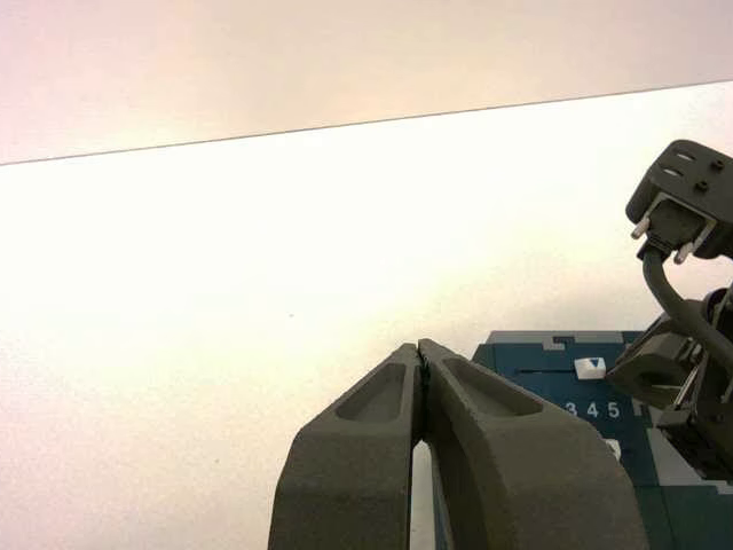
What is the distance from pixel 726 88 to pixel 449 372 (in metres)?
0.732

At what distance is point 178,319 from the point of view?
1.540 feet

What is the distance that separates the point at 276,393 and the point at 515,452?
380 millimetres

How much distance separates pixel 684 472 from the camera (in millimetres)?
317

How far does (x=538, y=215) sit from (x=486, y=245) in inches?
2.87

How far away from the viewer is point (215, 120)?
55.3 centimetres

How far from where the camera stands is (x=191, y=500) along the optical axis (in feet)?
1.286

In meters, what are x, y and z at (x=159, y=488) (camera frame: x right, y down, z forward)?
(-0.164, 0.170, 0.397)

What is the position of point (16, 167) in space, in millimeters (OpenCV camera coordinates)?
(-387, -119, 559)

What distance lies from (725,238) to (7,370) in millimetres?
539

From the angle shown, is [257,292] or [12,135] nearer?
[257,292]

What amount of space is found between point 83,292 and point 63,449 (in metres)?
0.147

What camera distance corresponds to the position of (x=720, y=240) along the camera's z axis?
0.681ft

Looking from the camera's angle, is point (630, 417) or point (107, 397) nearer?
point (630, 417)

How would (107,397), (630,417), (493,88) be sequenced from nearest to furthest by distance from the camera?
(630,417), (107,397), (493,88)

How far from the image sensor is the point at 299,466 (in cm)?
7.3

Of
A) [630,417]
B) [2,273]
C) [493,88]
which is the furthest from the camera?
[493,88]

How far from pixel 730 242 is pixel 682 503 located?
19.3 centimetres

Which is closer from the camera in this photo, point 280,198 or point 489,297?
point 489,297

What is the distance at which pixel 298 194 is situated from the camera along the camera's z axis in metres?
0.540

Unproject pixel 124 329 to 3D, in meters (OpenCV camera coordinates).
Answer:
(-0.223, 0.050, 0.465)

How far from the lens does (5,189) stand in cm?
54.4

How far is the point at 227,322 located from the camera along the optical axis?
0.467 meters
